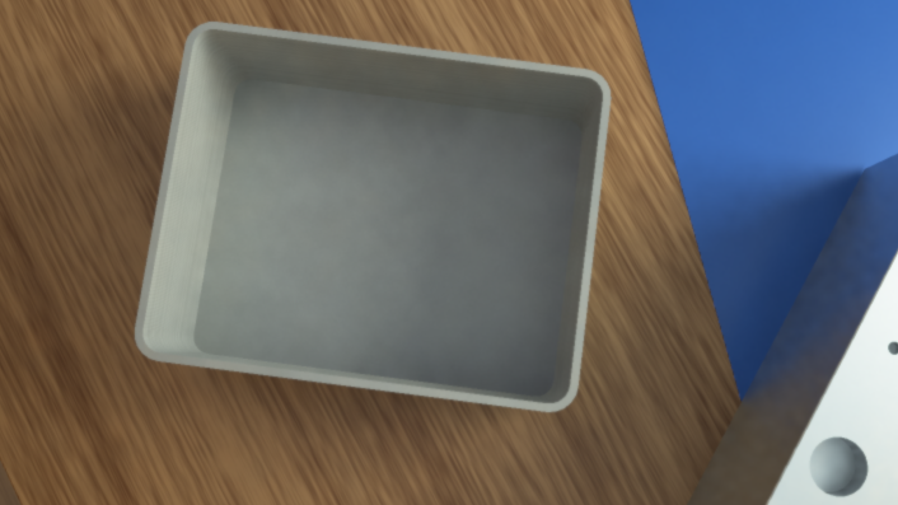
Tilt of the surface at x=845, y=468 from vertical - 90°
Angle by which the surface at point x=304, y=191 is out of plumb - 90°
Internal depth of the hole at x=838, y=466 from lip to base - 9 millimeters
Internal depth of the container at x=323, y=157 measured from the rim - 54 millimeters
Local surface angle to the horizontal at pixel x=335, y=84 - 88°
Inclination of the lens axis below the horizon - 81°
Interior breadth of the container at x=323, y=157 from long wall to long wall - 137 millimeters
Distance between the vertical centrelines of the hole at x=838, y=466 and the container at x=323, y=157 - 205 millimeters
